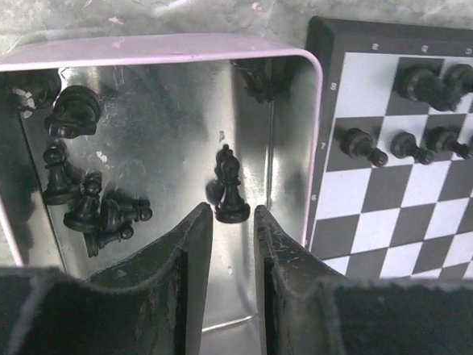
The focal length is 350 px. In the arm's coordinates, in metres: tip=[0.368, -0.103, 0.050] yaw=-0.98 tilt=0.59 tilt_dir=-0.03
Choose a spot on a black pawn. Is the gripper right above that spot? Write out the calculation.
Black pawn: at (357, 146)
Spot straight below the gripper: (207, 171)
Error right in the picture ≈ 0.076 m
Error up in the picture ≈ 0.013 m
Picture right, in the arm's axes = (cos(yaw), sin(yaw)) = (cos(-0.98), sin(-0.98)) = (0.557, -0.830)
Picture up, in the arm's axes = (-sin(yaw), cos(yaw)) = (0.830, 0.557)
Move = error right × picture right + error up × picture up = 0.076 × (0.557, -0.830) + 0.013 × (0.830, 0.557) = (0.053, -0.056) m
New position = tip + move = (0.368, -0.103) + (0.053, -0.056) = (0.421, -0.159) m
Distance to move = √(0.053² + (-0.056)²) = 0.077 m
Lined up (within 0.02 m)? 0.077 ≥ 0.02, so no
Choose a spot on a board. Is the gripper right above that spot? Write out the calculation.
Board: at (452, 219)
Spot straight below the gripper: (207, 171)
Error right in the picture ≈ 0.177 m
Error up in the picture ≈ -0.059 m
Picture right, in the arm's axes = (cos(yaw), sin(yaw)) = (cos(-0.98), sin(-0.98)) = (0.557, -0.830)
Picture up, in the arm's axes = (-sin(yaw), cos(yaw)) = (0.830, 0.557)
Move = error right × picture right + error up × picture up = 0.177 × (0.557, -0.830) + (-0.059) × (0.830, 0.557) = (0.050, -0.180) m
New position = tip + move = (0.368, -0.103) + (0.050, -0.180) = (0.418, -0.283) m
Distance to move = √(0.050² + (-0.180)²) = 0.187 m
Lined up (within 0.02 m)? 0.187 ≥ 0.02, so no
